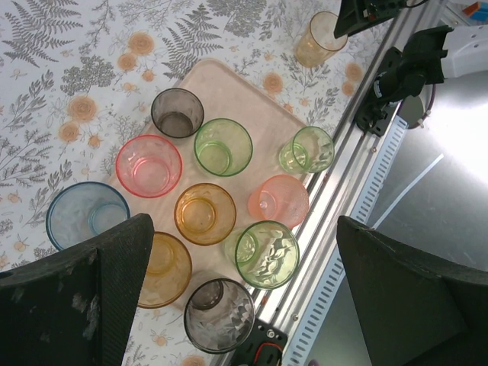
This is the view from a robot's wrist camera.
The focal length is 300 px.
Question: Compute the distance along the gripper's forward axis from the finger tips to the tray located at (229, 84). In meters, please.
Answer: roughly 0.390 m

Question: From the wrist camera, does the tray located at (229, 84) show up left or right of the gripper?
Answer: left

